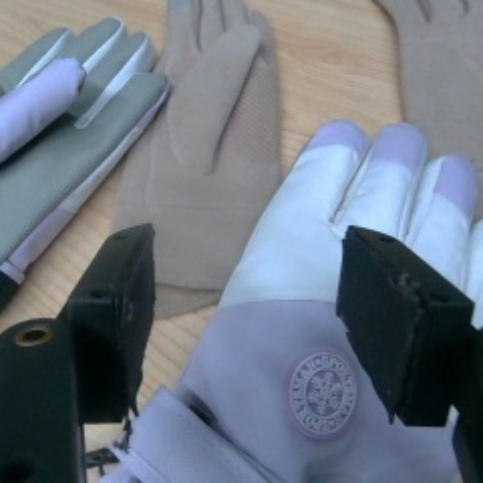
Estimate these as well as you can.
How much jaw opening does the round emblem at pixel (323,391) require (centimeters)? Reply in plain English. -> Maybe 2.1 cm.
